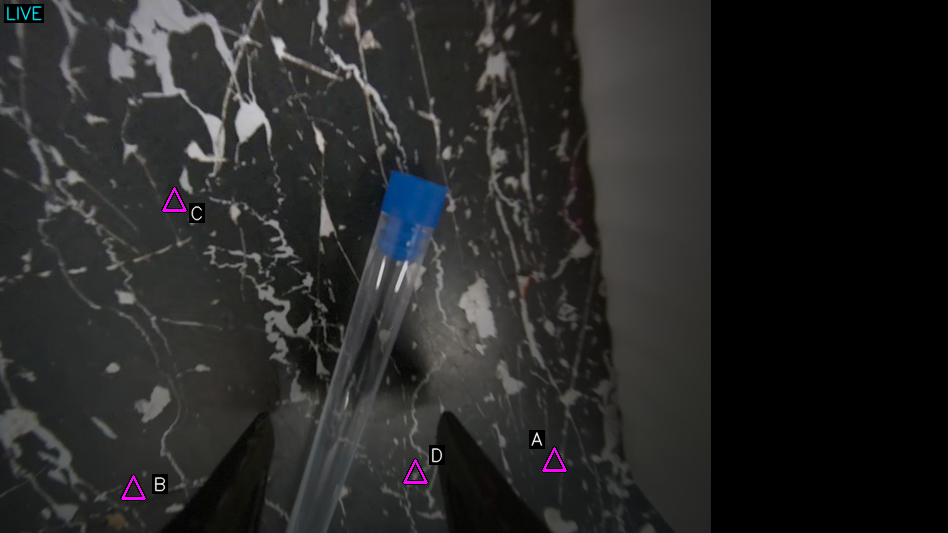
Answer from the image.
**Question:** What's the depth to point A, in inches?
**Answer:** Approx. 4.5 inches.

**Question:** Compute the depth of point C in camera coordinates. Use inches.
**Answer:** Approx. 3.3 inches.

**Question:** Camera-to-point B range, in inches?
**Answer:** Approx. 4.3 inches.

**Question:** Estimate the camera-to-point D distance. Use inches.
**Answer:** Approx. 4.4 inches.

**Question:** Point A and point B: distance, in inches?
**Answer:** Approx. 6.2 inches.

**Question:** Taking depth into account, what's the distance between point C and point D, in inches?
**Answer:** Approx. 4.7 inches.

